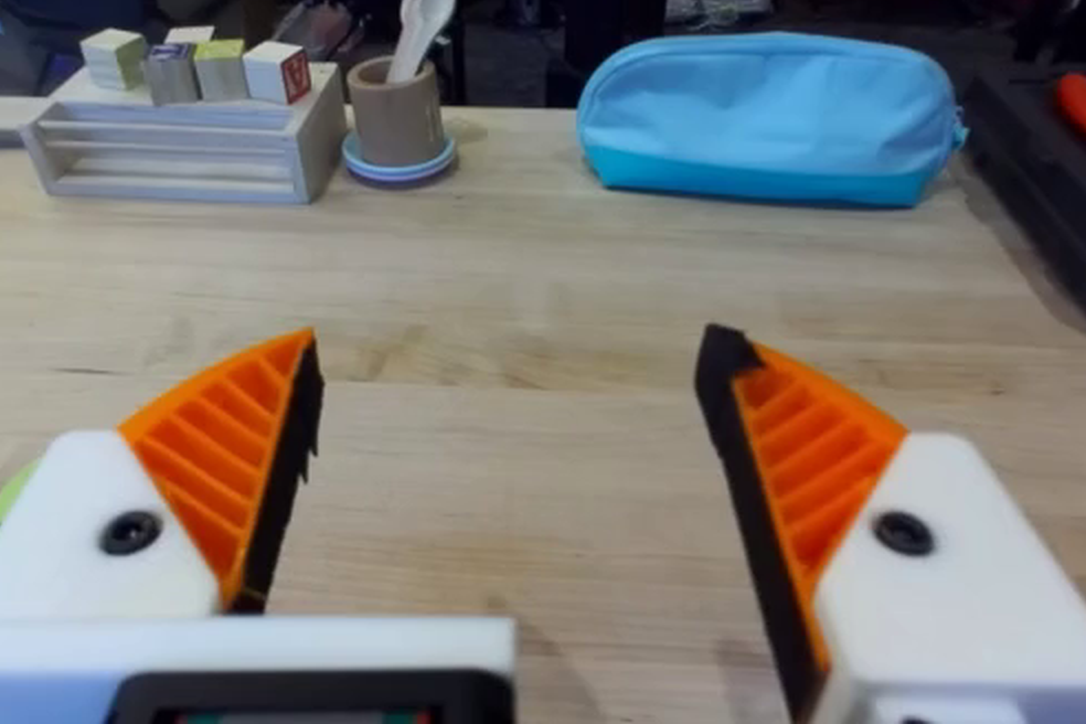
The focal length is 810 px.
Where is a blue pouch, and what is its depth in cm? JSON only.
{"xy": [784, 118], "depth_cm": 50.4}
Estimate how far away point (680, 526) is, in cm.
33.7
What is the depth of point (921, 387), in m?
0.397
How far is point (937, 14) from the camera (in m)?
2.906
